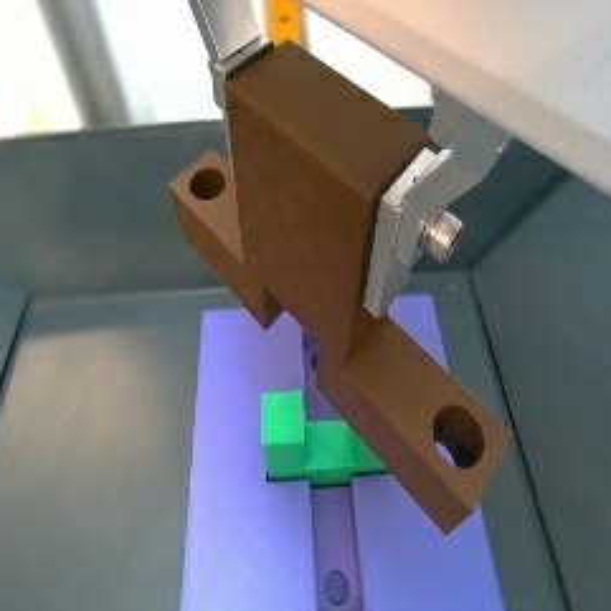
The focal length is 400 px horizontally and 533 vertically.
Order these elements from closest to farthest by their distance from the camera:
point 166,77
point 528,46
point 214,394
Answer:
point 528,46, point 214,394, point 166,77

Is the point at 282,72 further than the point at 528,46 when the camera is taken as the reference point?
Yes

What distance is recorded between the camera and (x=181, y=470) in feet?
1.231

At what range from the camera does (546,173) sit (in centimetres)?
41.5

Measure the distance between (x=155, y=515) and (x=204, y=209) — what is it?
0.837 ft

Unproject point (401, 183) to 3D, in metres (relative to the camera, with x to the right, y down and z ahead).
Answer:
(0.026, -0.025, 0.109)

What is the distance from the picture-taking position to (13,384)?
16.21 inches

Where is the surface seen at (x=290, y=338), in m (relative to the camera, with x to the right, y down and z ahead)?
(-0.015, 0.024, 0.378)

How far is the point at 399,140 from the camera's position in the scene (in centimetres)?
11.5

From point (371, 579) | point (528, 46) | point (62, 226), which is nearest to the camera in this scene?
point (528, 46)

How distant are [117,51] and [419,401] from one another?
418 mm

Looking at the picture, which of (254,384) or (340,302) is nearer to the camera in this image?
(340,302)

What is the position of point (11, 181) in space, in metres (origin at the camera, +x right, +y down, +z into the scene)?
(-0.287, -0.091, 0.372)

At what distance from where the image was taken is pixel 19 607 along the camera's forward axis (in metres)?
0.324

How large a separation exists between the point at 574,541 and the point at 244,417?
0.284 m

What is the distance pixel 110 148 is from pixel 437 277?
0.371m

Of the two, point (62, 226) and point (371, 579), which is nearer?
point (371, 579)

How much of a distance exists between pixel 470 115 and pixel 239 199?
9.2 centimetres

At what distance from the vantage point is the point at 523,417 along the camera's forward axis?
15.22 inches

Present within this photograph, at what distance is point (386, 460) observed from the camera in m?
0.171

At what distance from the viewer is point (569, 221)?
397mm

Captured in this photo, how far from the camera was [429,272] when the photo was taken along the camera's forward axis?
481 mm

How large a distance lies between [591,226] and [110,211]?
47.2 centimetres
